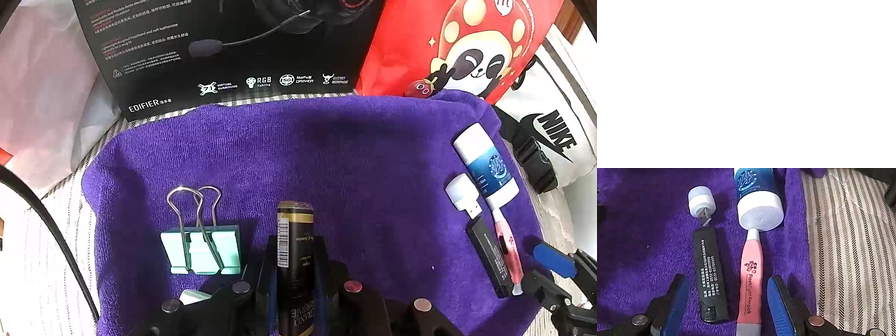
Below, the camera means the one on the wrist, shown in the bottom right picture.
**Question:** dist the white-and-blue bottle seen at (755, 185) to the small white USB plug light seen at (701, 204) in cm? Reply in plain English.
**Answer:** About 4.9 centimeters, straight-line.

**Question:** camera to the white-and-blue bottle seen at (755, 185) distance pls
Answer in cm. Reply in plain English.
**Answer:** I'd say 16.0 centimeters.

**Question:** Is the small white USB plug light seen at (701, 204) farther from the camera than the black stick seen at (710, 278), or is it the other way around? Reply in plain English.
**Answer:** The small white USB plug light, it's more distant.

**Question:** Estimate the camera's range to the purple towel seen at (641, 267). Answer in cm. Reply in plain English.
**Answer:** Approximately 17.7 centimeters.

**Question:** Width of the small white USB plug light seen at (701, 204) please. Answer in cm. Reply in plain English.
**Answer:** Probably around 2.3 centimeters.

